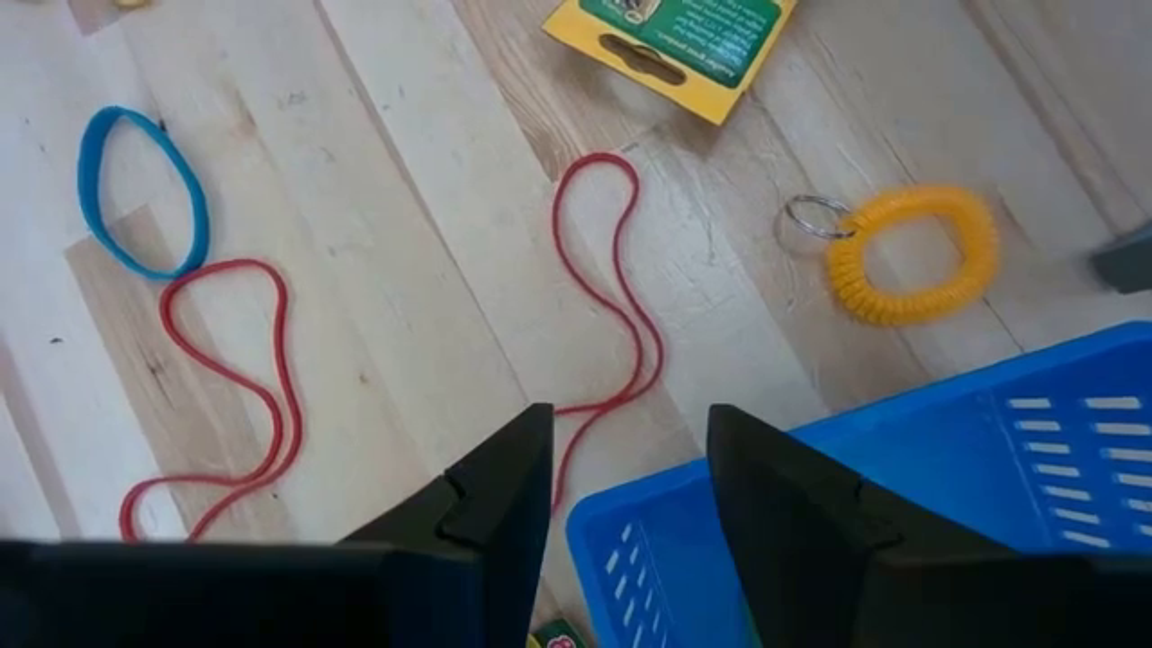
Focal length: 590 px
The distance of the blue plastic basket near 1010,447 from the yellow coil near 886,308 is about 6.0 centimetres.
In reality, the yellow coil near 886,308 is 5.5 centimetres wide.
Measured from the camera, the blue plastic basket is 19.0 centimetres away.
